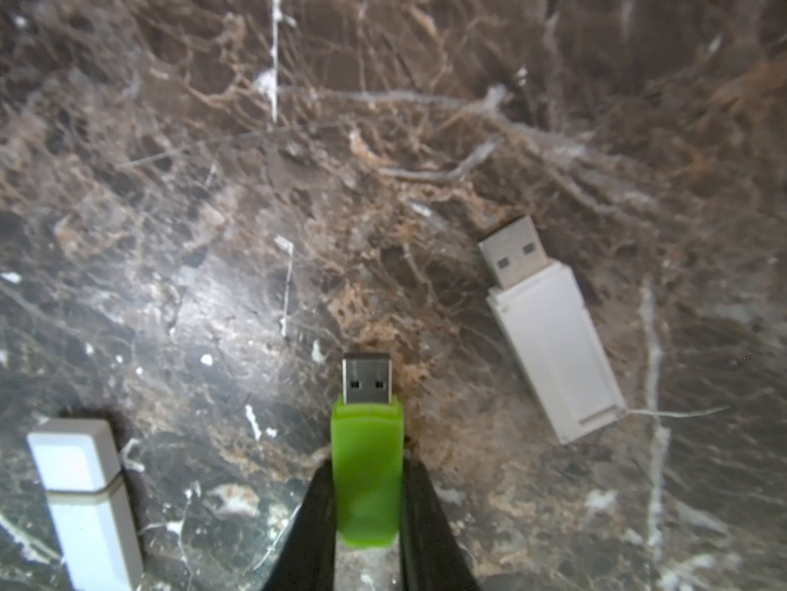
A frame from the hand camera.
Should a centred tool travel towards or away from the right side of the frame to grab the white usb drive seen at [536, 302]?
towards
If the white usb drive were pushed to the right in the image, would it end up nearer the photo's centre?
no
